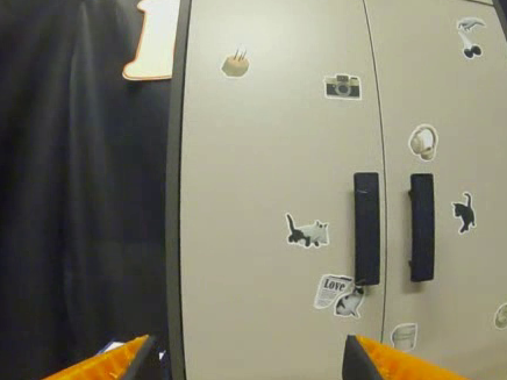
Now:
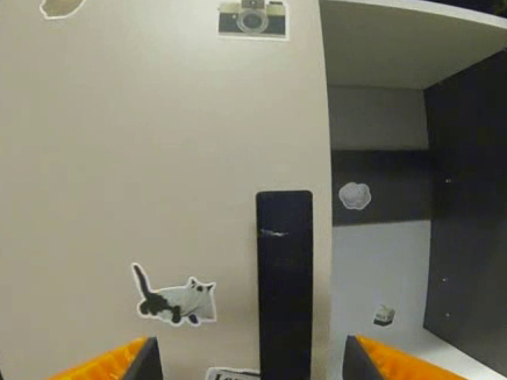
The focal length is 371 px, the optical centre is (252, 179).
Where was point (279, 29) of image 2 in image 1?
[356, 94]
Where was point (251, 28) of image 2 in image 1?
[342, 93]
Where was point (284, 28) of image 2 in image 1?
[359, 93]
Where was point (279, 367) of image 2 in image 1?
[364, 265]
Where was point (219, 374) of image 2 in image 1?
[327, 279]
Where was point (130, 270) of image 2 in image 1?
[283, 218]
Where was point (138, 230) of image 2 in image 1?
[289, 196]
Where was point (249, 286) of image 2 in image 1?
[347, 233]
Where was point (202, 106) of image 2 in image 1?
[321, 133]
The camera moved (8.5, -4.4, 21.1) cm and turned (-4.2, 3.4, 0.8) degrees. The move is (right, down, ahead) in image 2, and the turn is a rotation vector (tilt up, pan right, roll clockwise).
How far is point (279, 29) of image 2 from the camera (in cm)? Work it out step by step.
Match in image 1: (356, 94)
Lens distortion: too large to triangulate
Estimated depth ≈ 22.2 cm
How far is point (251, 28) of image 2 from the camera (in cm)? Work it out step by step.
Match in image 1: (342, 93)
Lens distortion: too large to triangulate
Estimated depth ≈ 22.1 cm
